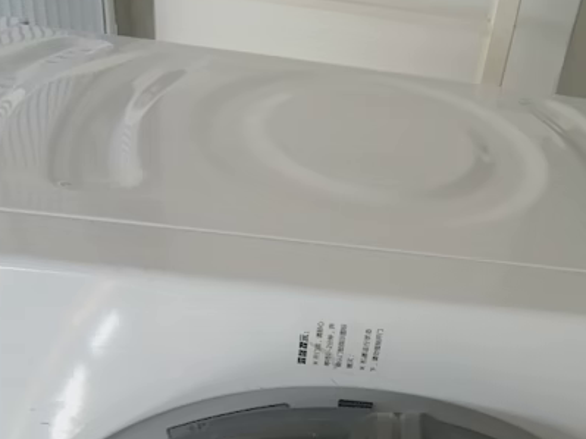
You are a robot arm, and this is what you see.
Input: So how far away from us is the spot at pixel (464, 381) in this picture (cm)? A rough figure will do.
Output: Relative to the camera, the spot at pixel (464, 381) sits at a depth of 42cm.
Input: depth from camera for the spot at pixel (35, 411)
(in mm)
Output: Along the camera's viewing axis, the spot at pixel (35, 411) is 458mm out.
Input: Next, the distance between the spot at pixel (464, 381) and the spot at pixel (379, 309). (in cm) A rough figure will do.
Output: The direct distance between the spot at pixel (464, 381) and the spot at pixel (379, 309) works out to 7cm.
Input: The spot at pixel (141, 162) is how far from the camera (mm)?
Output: In camera coordinates, the spot at pixel (141, 162) has a depth of 540mm.
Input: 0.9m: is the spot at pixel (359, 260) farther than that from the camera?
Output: no
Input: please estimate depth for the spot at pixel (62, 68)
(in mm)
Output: The distance between the lens and the spot at pixel (62, 68) is 751mm.
